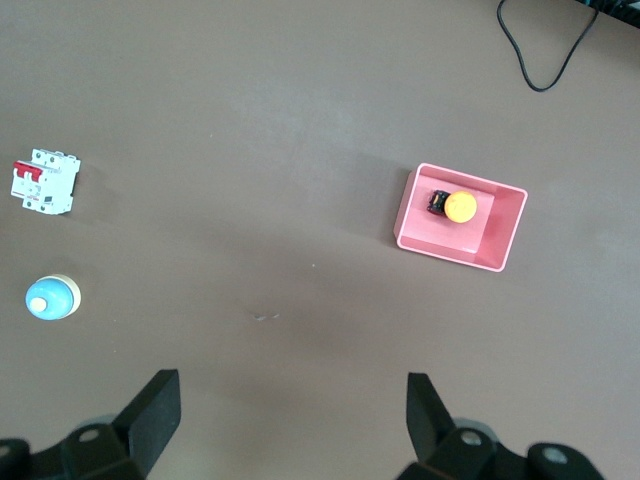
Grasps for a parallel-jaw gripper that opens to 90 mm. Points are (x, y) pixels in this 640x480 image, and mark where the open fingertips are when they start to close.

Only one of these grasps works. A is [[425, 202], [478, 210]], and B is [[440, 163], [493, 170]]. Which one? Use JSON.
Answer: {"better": "A", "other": "misses"}

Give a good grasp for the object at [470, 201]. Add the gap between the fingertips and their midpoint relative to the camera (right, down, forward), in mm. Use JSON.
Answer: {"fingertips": [[446, 227], [458, 182]], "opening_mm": 60, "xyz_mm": [167, -47, 497]}

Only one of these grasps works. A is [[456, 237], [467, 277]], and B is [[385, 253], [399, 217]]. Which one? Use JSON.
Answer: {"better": "A", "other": "finger_hits_object"}

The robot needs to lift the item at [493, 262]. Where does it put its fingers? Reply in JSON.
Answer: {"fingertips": [[471, 193], [475, 170]]}

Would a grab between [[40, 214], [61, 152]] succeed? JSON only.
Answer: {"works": true}

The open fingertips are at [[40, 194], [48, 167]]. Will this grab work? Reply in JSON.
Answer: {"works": false, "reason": "too_narrow"}

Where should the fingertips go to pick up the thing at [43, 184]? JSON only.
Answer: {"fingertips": [[31, 211], [58, 150]]}

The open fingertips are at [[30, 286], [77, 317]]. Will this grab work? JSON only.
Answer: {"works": true}

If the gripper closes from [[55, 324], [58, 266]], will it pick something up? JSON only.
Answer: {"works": true}

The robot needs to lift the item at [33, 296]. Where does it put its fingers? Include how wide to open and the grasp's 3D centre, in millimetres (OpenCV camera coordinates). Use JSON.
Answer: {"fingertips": [[43, 270], [72, 320]], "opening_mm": 82, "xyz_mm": [-380, 78, 551]}

